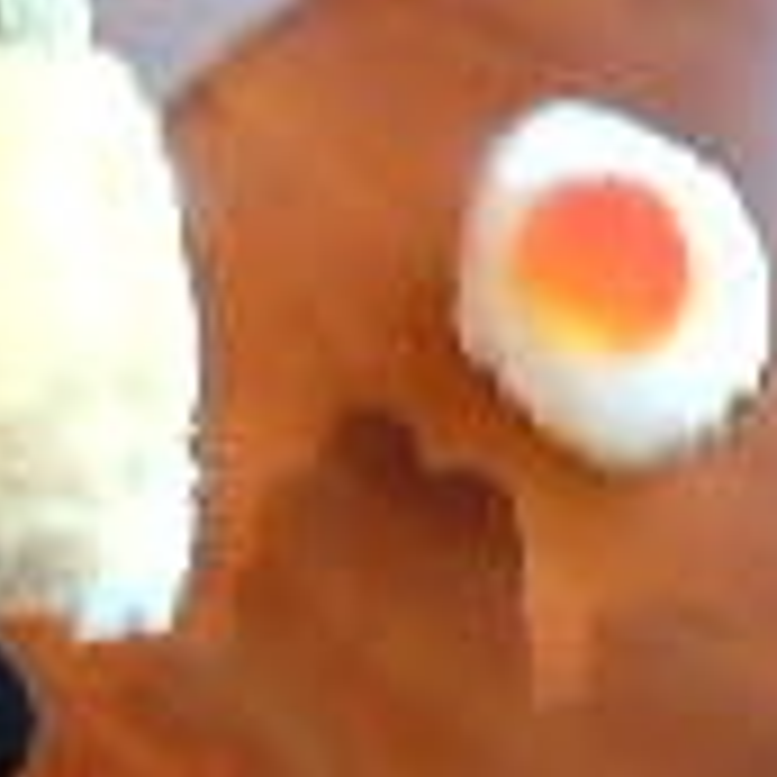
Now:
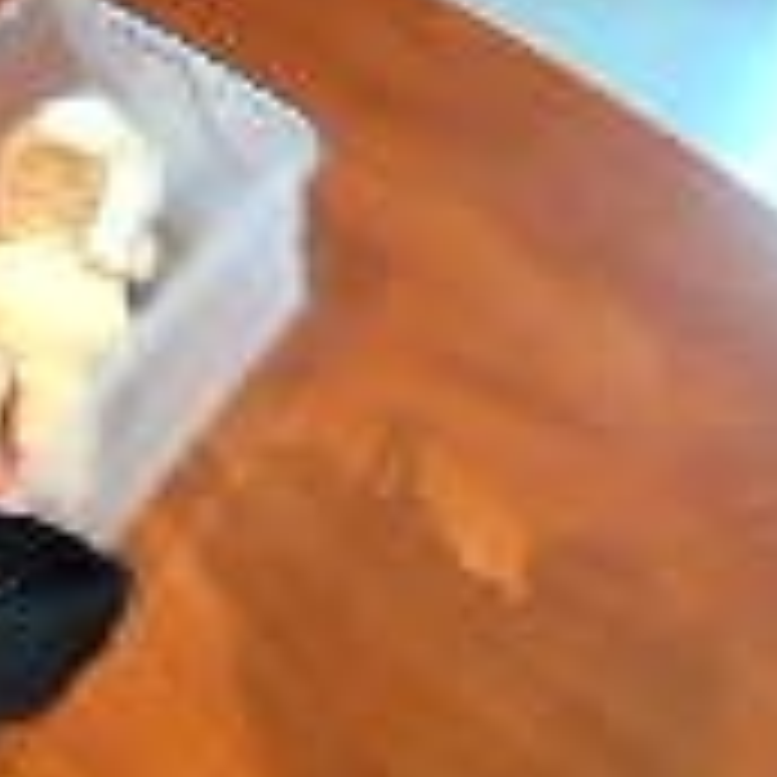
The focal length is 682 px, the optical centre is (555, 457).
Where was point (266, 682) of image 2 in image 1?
[218, 270]
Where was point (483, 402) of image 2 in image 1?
[464, 46]
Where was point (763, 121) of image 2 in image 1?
out of view
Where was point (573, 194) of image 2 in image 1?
out of view
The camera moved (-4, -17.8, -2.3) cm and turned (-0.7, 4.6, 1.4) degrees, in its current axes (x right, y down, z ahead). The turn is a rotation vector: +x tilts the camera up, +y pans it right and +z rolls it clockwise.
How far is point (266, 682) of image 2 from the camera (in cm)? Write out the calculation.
Same point in image 1: (218, 270)
Lens distortion: too large to triangulate
Depth ≈ 27.6 cm
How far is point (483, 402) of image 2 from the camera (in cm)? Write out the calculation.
Same point in image 1: (464, 46)
Lens distortion: too large to triangulate
Depth ≈ 31.7 cm
